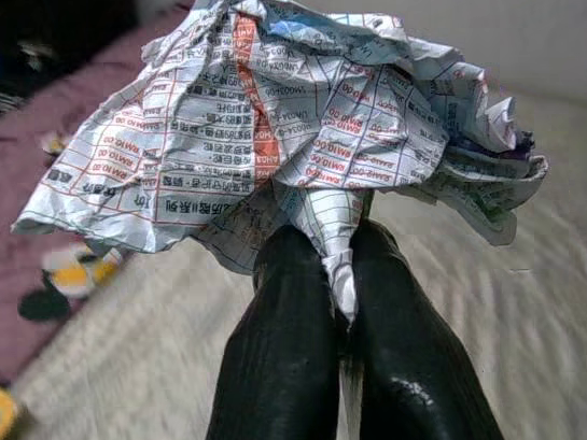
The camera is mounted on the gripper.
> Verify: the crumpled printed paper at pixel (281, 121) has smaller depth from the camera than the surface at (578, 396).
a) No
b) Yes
b)
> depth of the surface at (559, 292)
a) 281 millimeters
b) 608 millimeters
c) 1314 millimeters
b)
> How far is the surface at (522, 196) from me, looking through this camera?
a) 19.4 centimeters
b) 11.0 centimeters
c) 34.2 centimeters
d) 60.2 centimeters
b)
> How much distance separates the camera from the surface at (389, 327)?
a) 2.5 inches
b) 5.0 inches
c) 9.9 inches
a)
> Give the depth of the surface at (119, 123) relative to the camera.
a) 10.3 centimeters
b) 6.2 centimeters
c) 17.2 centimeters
a)
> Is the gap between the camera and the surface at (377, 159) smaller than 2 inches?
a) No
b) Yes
a)
